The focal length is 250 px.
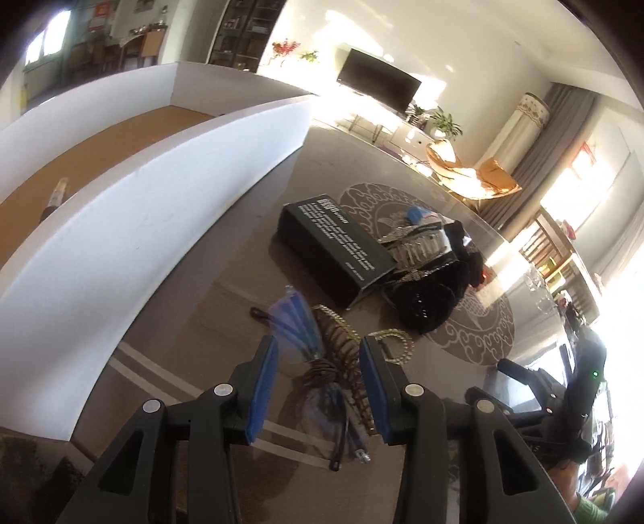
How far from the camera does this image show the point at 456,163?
6.169ft

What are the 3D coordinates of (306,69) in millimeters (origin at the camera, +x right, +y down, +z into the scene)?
(-106, -2352, 2027)

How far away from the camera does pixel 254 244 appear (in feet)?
0.685

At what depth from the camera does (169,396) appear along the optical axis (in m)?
0.115

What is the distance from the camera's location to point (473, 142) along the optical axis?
7.179ft

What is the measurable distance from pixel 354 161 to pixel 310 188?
0.183m

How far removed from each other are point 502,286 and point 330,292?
0.389 m

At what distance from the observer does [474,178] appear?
1529 millimetres

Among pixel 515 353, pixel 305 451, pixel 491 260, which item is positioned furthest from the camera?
pixel 491 260

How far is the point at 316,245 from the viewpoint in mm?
190

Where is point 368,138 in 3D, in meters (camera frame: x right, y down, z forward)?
(0.583, -1.565, 2.387)

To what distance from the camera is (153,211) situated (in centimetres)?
10.6

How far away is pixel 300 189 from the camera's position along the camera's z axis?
0.287 m

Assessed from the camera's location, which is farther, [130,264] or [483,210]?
[483,210]

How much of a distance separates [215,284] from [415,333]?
0.182m

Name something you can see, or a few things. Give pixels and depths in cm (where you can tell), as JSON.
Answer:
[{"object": "white open box", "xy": [121, 209], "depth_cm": 8.0}, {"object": "black box", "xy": [333, 246], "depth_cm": 18.9}, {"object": "gold bracelet", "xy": [397, 342]}, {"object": "gold beaded hair clip", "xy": [342, 354], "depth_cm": 14.7}]

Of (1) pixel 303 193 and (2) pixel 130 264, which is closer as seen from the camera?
(2) pixel 130 264

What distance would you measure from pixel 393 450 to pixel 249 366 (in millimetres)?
136
